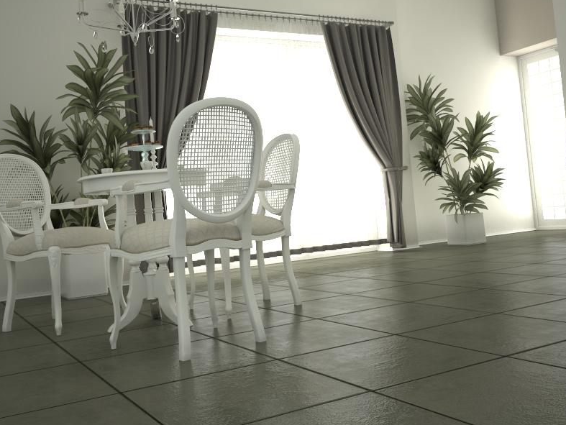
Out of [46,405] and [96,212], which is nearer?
[46,405]

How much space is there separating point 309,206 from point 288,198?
2.93 meters

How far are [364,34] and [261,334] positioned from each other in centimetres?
504

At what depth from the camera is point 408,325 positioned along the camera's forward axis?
2.96 metres

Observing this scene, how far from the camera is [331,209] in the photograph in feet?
22.7

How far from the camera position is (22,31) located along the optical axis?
5477 millimetres

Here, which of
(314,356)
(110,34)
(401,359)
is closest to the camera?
(401,359)

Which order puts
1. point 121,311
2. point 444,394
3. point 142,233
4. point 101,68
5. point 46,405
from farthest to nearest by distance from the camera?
point 101,68, point 121,311, point 142,233, point 46,405, point 444,394

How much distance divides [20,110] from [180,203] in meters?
3.54

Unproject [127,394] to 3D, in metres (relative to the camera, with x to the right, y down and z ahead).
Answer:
(-0.52, 0.61, 2.15)

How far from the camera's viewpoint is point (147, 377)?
7.75ft

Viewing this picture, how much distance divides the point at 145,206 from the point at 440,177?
216 inches

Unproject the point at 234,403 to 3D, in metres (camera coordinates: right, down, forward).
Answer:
(-0.15, 0.58, 1.96)

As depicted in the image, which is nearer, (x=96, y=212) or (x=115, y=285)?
(x=115, y=285)

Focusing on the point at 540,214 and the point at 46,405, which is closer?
the point at 46,405

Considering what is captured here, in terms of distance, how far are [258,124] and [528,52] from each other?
24.0ft

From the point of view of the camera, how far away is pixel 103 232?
377 centimetres

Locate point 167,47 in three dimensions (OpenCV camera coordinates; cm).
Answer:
(-111, -158, 598)

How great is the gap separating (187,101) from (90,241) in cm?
273

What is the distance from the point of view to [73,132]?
494 centimetres

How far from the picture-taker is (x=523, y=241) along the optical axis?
7.21 meters

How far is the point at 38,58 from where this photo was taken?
554 centimetres

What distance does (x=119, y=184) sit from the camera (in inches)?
126
